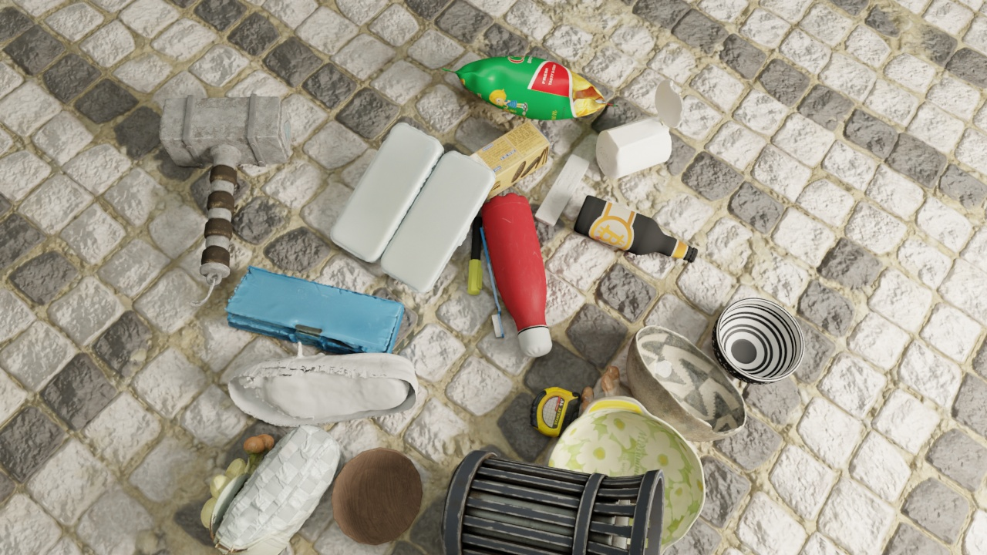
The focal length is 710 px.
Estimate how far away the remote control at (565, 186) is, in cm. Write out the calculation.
Edges: (581, 157), (542, 222)
Physical size across the view ≈ 11.7 cm
Size in the image = √((581 - 542)² + (222 - 157)²) = 76 px
Distance = focal length · physical size / size in the image = 710 · 11.7 / 76 = 109.3 cm
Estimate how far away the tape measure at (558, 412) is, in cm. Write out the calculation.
Edges: (530, 411), (579, 411)
Physical size across the view ≈ 6.6 cm
Size in the image = 579 - 530 = 49 px
Distance = focal length · physical size / size in the image = 710 · 6.6 / 49 = 95.6 cm
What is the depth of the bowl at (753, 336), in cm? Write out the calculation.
Edges: (712, 341), (805, 341)
Physical size across the view ≈ 13.0 cm
Size in the image = 805 - 712 = 93 px
Distance = focal length · physical size / size in the image = 710 · 13.0 / 93 = 99.2 cm
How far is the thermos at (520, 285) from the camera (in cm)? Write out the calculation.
Edges: (503, 194), (537, 357)
Physical size across the view ≈ 23.7 cm
Size in the image = √((537 - 503)² + (357 - 194)²) = 167 px
Distance = focal length · physical size / size in the image = 710 · 23.7 / 167 = 100.8 cm
